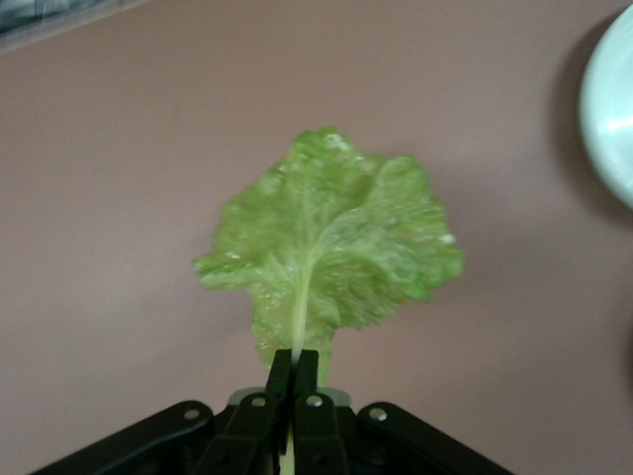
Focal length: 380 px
> I want to know how far the spot at (408, 23) is from the camera.
Options: 33 cm | 21 cm
33 cm
> I'd like the distance from the camera to the spot at (67, 32).
Options: 34 cm | 337 cm | 73 cm | 157 cm
34 cm
> Depth comparison between the spot at (368, 216) and the spot at (567, 248): which is farther?
Options: the spot at (368, 216) | the spot at (567, 248)
the spot at (567, 248)
> The spot at (448, 369) — depth?
Options: 58 cm | 99 cm | 33 cm
33 cm
> Quick one: depth of the spot at (390, 228)?
Options: 12 cm | 20 cm
20 cm
> distance from camera to the spot at (384, 151)?
Options: 16 cm | 33 cm | 148 cm | 70 cm
33 cm
> Find the distance between the spot at (448, 369) and the spot at (67, 32).
Options: 169 cm | 87 cm | 328 cm | 45 cm
45 cm
